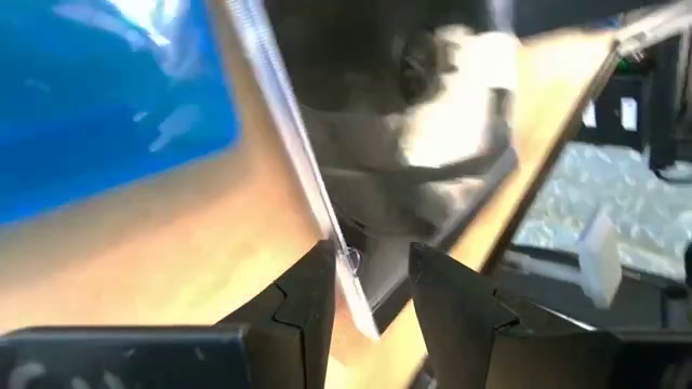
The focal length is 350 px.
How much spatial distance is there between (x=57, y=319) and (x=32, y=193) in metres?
0.032

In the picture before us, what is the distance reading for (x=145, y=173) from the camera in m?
0.093

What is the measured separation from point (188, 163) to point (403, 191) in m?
0.097

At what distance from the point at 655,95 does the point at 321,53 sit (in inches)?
18.00

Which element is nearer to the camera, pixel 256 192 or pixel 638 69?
pixel 256 192

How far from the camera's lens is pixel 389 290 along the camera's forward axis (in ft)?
0.554

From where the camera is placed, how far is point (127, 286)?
95 millimetres

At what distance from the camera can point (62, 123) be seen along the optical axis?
0.262ft

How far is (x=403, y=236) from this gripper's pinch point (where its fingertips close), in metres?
0.062

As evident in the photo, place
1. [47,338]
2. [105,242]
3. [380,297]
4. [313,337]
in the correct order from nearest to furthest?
[47,338] → [313,337] → [105,242] → [380,297]

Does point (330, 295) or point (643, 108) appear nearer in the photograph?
point (330, 295)

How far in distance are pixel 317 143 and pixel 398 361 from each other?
135mm

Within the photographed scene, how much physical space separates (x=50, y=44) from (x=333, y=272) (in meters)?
0.084

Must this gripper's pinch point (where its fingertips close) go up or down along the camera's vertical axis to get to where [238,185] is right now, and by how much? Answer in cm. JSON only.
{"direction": "up", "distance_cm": 2.3}

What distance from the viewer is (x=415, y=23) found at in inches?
5.95

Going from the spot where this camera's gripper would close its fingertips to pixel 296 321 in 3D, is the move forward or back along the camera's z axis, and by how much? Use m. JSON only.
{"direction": "back", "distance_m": 0.049}

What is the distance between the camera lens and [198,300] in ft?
0.362

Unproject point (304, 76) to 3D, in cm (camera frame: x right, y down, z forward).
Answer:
(-1.5, -4.2, 12.1)

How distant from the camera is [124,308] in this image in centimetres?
9.6

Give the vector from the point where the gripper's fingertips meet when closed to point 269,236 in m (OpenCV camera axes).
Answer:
(-0.038, -0.005, 0.014)

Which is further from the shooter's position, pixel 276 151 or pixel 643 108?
pixel 643 108

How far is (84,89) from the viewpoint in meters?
0.081

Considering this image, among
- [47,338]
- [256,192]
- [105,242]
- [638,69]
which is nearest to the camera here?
[47,338]

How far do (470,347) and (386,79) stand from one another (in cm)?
11.2

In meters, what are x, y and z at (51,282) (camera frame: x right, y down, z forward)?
(-0.072, 0.021, 0.084)

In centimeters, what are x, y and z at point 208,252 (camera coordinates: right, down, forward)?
(-4.4, 1.7, 10.9)

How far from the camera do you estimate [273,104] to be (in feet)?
0.375
